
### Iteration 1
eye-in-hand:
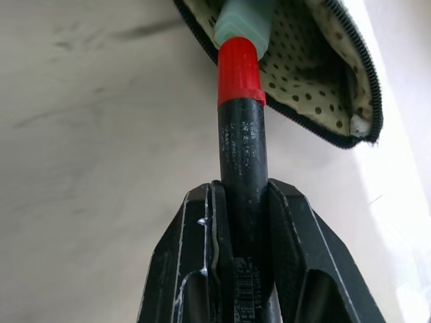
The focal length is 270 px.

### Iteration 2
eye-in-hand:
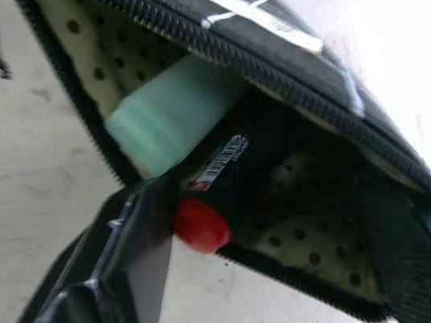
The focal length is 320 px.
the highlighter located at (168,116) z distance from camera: 9.9 cm
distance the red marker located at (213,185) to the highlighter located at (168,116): 2.6 cm
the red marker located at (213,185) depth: 9.3 cm
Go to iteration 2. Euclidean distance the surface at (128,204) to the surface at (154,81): 4.2 cm
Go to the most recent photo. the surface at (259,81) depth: 6.5 cm
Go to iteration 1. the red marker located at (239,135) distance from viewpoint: 8.8 cm
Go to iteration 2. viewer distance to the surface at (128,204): 7.4 cm
